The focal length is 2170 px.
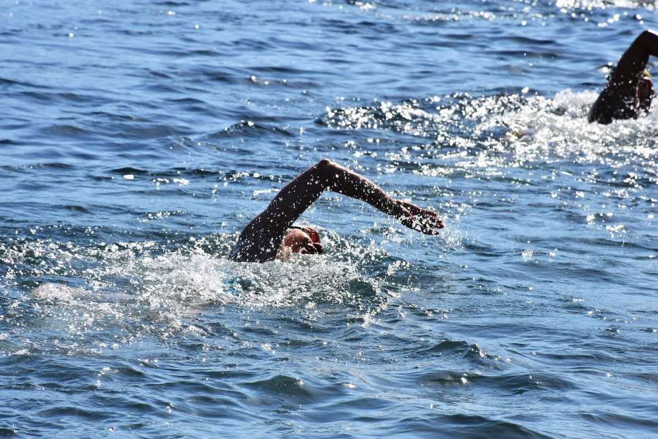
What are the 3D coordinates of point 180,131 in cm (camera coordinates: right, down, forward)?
(-168, -99, 2462)

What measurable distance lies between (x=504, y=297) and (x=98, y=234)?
372 cm

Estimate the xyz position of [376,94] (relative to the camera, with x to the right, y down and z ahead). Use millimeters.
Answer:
(628, -1633, 28502)

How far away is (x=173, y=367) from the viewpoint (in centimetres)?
1204

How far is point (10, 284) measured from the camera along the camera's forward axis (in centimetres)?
1477

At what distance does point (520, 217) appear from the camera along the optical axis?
1941 centimetres

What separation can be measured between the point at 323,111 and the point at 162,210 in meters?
8.09

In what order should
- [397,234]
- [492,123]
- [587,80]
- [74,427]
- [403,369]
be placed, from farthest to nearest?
[587,80] → [492,123] → [397,234] → [403,369] → [74,427]

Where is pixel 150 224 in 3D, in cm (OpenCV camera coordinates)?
(-148, 4, 1808)

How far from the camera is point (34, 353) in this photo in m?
12.1

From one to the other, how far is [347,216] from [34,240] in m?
3.65

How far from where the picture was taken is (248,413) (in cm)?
1100

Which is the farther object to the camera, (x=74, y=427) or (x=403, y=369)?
(x=403, y=369)

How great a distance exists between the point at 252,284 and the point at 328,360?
2631 millimetres

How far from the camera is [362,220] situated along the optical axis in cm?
1925

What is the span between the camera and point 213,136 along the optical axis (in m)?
24.3

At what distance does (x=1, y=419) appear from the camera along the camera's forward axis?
1030 centimetres

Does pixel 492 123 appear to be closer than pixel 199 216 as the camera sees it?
No

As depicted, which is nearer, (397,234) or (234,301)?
(234,301)

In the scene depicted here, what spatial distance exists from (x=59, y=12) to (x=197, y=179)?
15737mm

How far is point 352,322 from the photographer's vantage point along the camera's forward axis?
14044 mm

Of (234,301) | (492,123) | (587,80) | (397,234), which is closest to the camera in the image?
(234,301)

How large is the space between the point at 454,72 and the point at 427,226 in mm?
16973
